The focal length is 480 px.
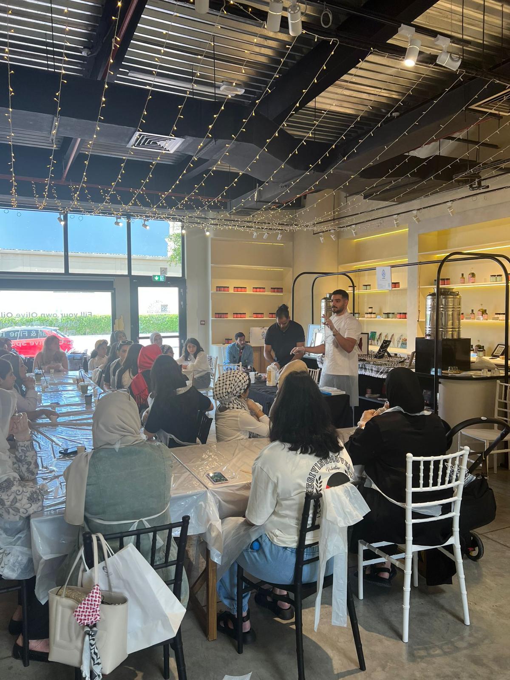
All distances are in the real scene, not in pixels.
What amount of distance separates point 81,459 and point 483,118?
5.01 metres

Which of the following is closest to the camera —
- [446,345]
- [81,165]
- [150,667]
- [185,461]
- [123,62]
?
[150,667]

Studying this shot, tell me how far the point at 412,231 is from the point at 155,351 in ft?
16.6

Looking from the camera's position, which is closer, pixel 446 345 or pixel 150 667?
pixel 150 667

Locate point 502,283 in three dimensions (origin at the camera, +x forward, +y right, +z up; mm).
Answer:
(7059, 3611, 820)

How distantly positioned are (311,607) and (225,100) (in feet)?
15.0

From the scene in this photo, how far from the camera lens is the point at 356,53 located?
3.81 meters

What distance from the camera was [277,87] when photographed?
4707 millimetres

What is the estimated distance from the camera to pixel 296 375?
2.26m

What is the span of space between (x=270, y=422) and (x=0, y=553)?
130 centimetres

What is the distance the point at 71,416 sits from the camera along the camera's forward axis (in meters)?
4.09

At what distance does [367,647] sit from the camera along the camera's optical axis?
2365mm

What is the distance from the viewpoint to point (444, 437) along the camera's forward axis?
2.67 m

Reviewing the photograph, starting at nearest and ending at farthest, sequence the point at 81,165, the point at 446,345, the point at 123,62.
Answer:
the point at 123,62 → the point at 446,345 → the point at 81,165

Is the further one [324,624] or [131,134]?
[131,134]

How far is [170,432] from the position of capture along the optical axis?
139 inches

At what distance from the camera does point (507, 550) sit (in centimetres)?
330

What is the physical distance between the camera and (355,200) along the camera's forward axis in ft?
31.3

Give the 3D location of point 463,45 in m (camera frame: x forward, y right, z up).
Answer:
(4.20, 1.81, 2.55)

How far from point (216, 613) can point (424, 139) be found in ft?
16.0

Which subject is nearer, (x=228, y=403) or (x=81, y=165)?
(x=228, y=403)

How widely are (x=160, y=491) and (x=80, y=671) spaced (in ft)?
2.25

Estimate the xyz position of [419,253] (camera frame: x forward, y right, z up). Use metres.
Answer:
(8.16, 2.76, 1.45)
